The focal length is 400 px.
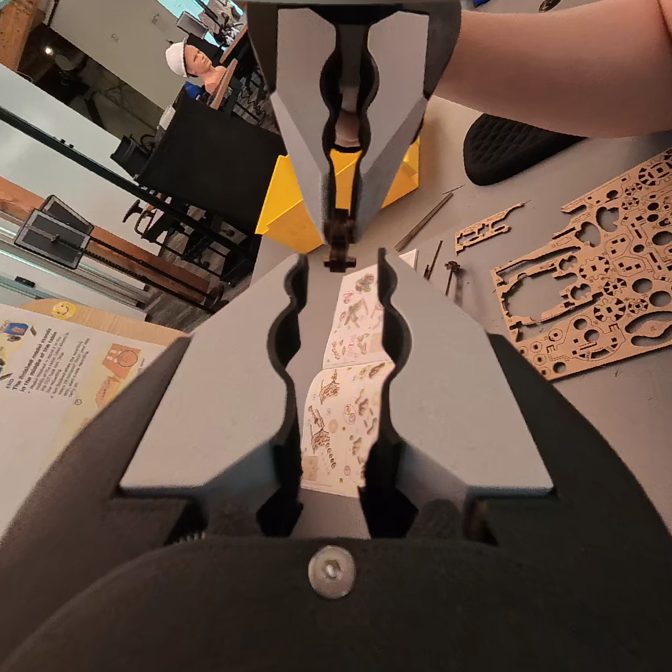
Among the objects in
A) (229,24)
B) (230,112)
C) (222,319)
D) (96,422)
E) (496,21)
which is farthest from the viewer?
(229,24)

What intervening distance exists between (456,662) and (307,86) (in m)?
0.172

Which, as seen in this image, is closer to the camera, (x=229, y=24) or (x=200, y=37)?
(x=229, y=24)

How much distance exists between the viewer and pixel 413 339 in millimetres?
93

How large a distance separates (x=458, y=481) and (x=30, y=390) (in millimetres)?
542

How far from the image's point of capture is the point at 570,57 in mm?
258

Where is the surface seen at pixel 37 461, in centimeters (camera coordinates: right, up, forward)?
(-31.1, -12.6, 44.9)

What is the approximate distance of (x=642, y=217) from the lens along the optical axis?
0.317m

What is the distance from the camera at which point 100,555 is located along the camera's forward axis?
6.0 centimetres

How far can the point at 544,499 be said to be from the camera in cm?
6.5

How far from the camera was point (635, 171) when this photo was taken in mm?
334

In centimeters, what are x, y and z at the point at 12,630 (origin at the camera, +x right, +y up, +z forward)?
(-3.9, -3.5, 5.4)

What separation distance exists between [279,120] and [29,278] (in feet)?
14.889

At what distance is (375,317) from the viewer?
0.522 m

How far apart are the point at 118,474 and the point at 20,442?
1.602ft

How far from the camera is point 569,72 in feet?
0.859

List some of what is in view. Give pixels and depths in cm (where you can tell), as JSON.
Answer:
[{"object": "punched-out wooden sheet", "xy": [644, 279], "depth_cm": 30.2}, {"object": "yellow bin", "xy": [296, 206]}, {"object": "small booklet", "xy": [348, 393], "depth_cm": 48.1}, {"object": "small dark wooden part assembly", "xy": [338, 250], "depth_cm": 14.1}]

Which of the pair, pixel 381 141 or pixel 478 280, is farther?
pixel 478 280
